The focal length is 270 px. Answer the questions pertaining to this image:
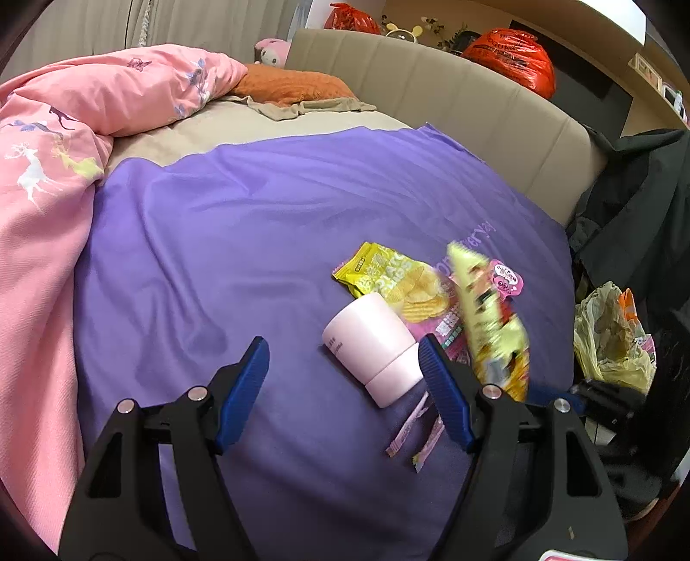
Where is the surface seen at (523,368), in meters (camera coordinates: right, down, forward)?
(0.127, 0.065, 0.146)

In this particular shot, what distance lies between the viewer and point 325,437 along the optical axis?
143 mm

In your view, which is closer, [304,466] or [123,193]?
[304,466]

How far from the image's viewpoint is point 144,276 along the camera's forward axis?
0.180 metres

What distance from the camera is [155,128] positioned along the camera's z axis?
0.395 metres

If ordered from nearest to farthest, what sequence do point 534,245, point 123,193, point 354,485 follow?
point 354,485
point 123,193
point 534,245

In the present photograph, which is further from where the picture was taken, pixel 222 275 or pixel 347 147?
pixel 347 147

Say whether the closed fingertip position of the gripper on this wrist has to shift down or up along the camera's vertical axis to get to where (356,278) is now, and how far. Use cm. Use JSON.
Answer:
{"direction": "up", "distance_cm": 3.2}

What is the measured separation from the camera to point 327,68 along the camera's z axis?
92.1cm

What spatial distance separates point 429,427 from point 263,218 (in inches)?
9.80

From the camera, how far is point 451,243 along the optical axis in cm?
33.1

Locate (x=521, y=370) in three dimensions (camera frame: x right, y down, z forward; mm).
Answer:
(125, 67, 145)

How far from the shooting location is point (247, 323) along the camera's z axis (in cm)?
18.7

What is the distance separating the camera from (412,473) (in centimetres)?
13.3

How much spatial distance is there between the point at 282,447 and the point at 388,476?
6.9cm

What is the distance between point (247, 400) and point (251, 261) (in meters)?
0.161

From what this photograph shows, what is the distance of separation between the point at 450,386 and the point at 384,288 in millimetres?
148

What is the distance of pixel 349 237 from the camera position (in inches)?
10.96

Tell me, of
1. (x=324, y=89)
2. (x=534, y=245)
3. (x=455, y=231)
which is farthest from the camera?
(x=324, y=89)

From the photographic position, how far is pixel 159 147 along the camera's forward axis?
0.351m

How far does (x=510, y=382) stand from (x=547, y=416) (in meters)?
0.104

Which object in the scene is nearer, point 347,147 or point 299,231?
point 299,231

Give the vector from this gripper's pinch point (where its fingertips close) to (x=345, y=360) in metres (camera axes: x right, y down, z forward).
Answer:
(0.002, 0.022, 0.039)

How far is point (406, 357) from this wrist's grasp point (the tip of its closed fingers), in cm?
4.9

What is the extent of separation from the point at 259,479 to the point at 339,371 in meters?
0.094

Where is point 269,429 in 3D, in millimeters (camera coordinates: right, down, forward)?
(-45, 94, 137)

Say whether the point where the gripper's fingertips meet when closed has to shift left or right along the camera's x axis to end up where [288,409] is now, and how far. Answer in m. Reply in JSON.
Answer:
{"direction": "left", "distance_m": 0.034}
